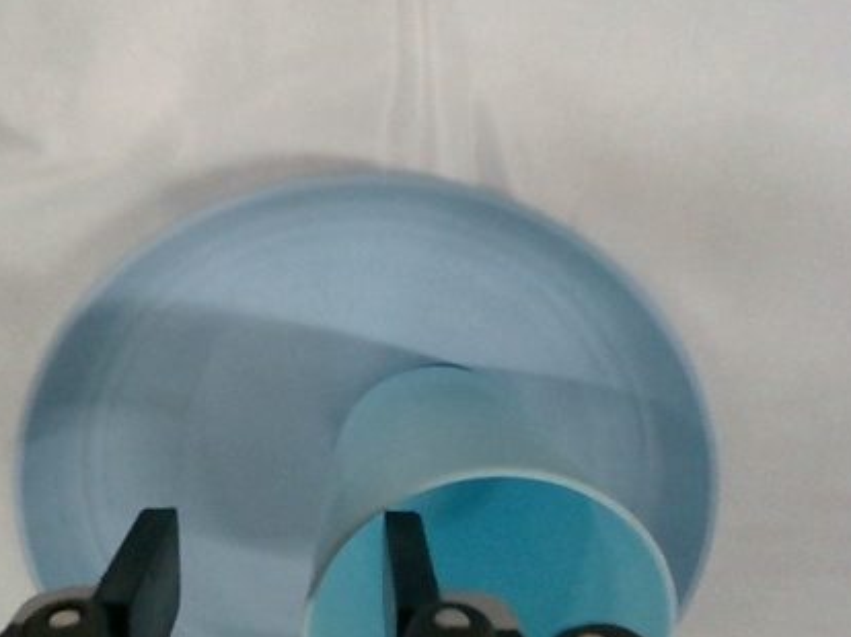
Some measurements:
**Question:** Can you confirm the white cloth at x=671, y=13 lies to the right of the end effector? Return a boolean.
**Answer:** true

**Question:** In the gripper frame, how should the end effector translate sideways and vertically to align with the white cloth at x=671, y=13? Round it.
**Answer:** Move 10 centimeters to the right and 13 centimeters up.

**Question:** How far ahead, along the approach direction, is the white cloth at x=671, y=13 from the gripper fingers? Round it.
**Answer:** 5 centimeters or so.

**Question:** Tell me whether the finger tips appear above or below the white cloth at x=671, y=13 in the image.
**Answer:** The finger tips appear below the white cloth at x=671, y=13 in the image.

